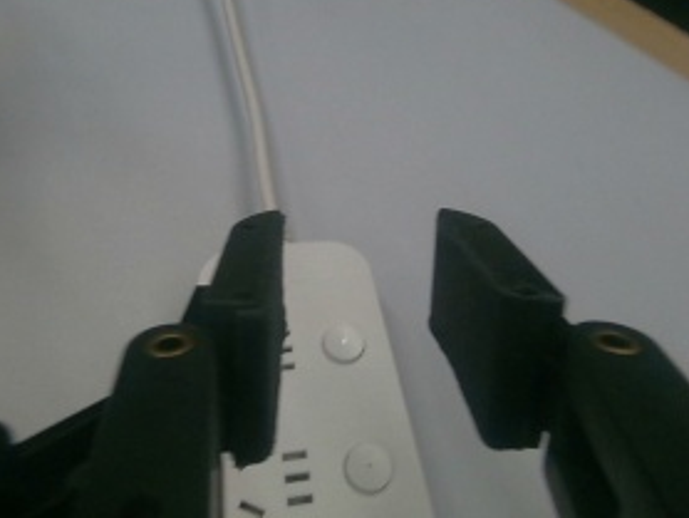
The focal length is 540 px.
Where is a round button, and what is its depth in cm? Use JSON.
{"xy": [370, 464], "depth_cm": 16.4}
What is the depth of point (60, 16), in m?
0.36
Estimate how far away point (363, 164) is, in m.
0.29
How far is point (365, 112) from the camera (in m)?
0.32
